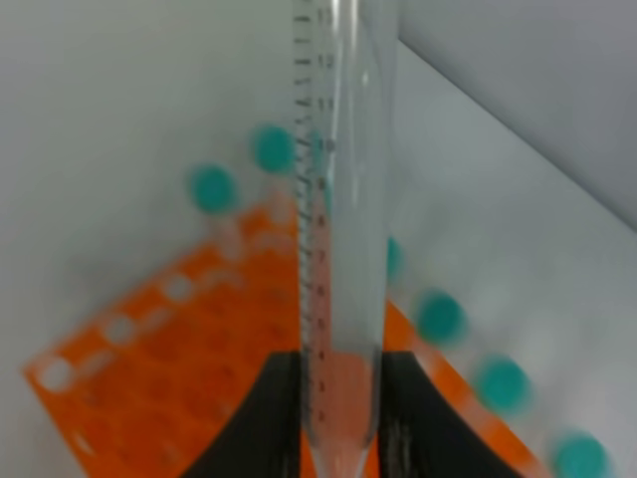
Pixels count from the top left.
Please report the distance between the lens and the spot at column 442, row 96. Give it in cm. The depth is 46.3 centimetres.
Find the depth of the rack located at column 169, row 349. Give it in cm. Maybe 30.9 centimetres.
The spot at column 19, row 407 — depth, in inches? Its depth is about 13.5 inches.
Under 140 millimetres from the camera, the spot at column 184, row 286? nope
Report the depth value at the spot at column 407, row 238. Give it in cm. Looks like 40.7 centimetres.
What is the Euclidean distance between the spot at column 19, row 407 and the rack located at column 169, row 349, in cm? Close to 10.5 centimetres.
